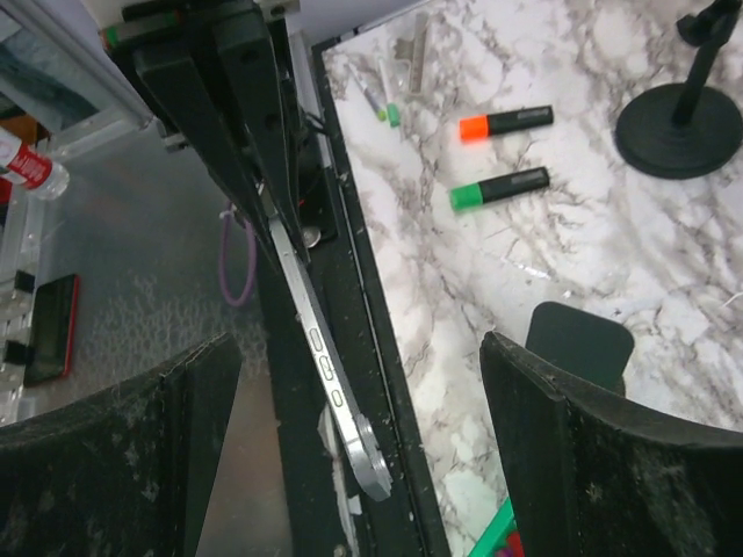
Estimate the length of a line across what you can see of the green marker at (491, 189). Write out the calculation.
True span ≈ 10.6 cm
Endpoints: (450, 201), (548, 174)
Span in the image = √((548 - 450)² + (201 - 174)²) = 102 px
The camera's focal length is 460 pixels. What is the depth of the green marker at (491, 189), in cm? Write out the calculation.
Distance from the camera = focal length · true span / span in the image = 460 · 10.6 / 102 = 47.8 cm
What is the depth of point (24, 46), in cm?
67.2
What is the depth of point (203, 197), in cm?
65.0
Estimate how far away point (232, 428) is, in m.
0.500
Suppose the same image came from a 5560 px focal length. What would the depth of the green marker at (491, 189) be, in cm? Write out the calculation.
Distance from the camera = focal length · true span / span in the image = 5560 · 10.6 / 102 = 577.8 cm
